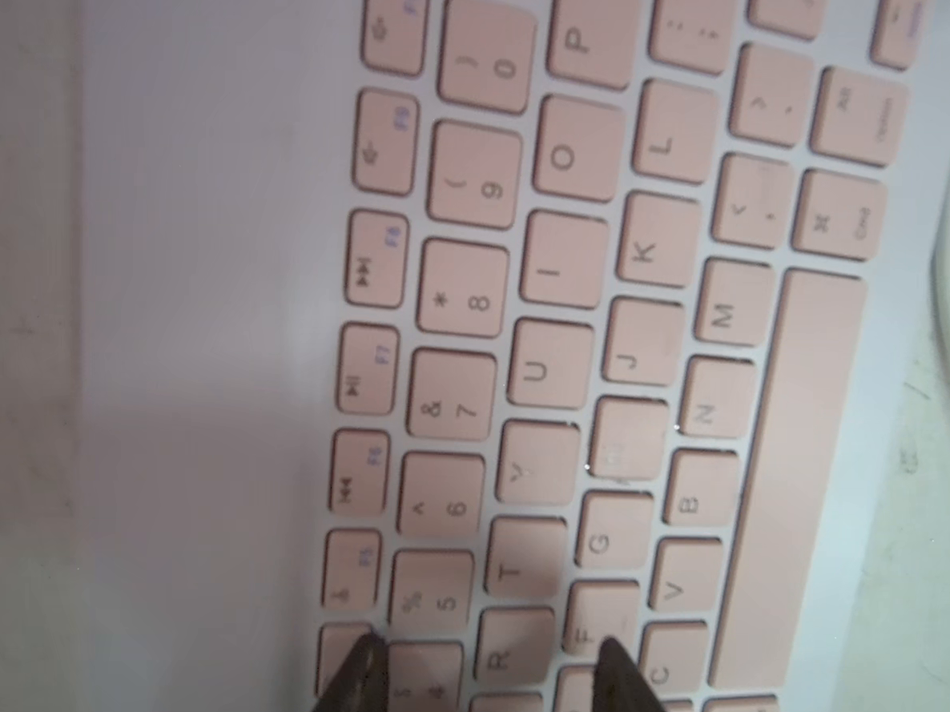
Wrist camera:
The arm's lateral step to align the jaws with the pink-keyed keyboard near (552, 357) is 1.2cm right.
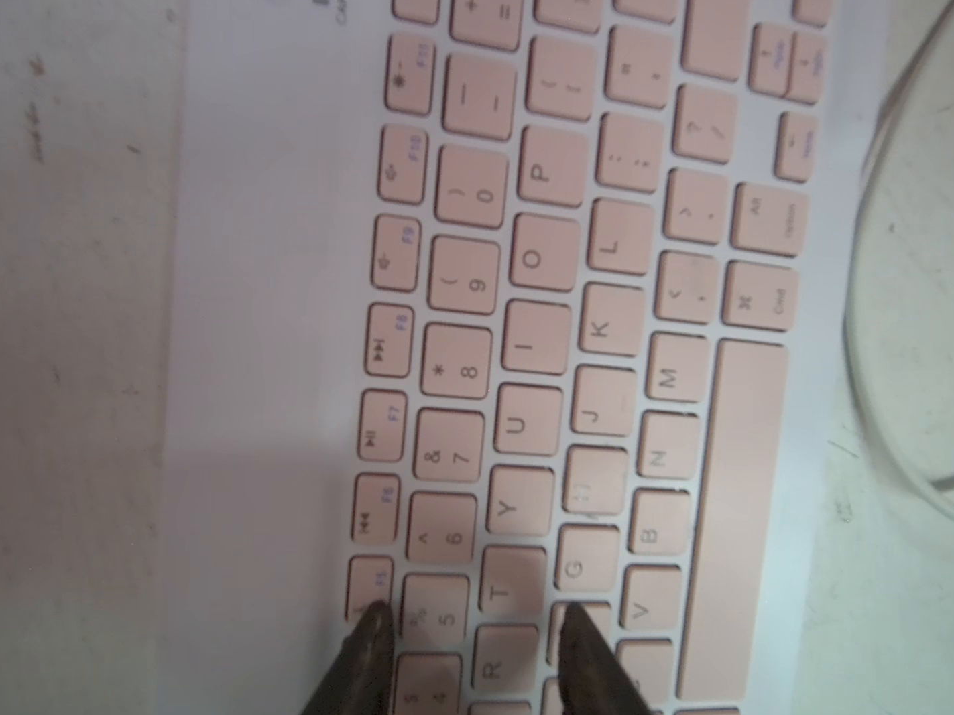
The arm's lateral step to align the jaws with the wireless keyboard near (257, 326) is 4.2cm left.
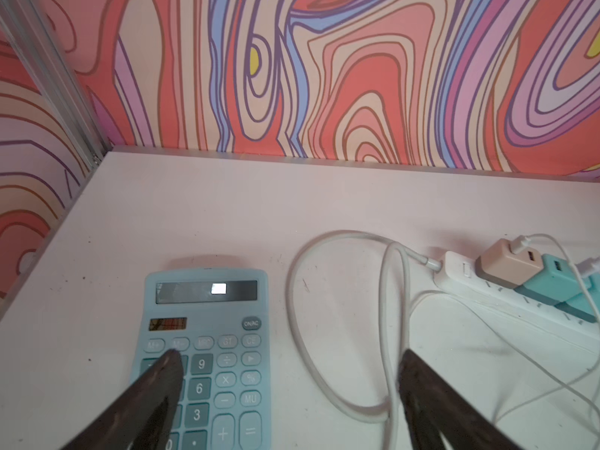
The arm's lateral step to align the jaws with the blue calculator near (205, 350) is 7.2cm left.
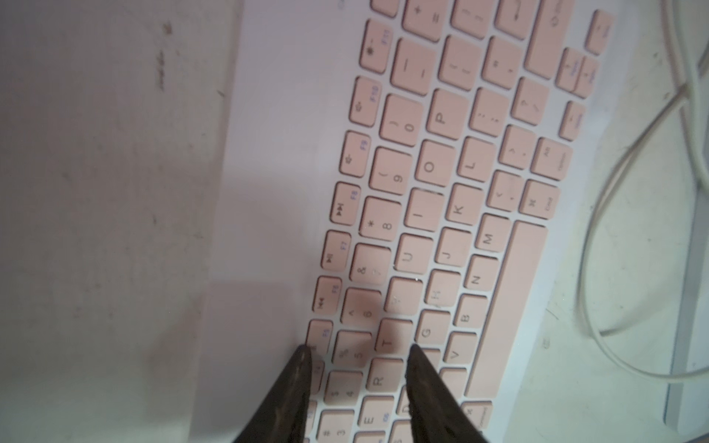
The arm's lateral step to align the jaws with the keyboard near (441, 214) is 3.2cm right.
